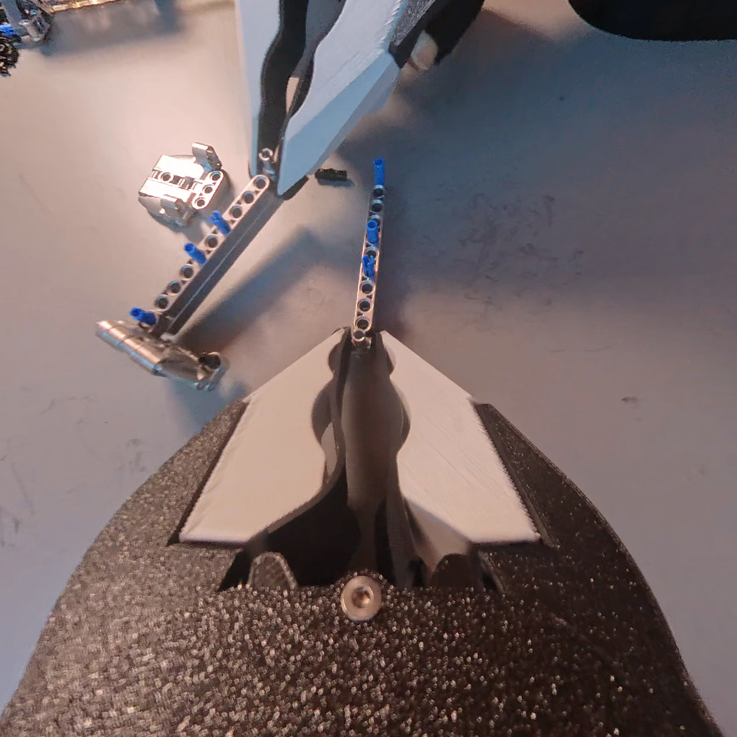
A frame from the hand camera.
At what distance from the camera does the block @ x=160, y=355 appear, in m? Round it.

0.12

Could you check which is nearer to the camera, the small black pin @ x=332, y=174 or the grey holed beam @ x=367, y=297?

grey holed beam

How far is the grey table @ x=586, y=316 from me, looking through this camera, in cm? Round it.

15

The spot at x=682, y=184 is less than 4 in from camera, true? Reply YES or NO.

NO.

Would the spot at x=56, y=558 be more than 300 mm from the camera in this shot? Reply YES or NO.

NO.

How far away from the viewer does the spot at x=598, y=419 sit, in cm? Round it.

14

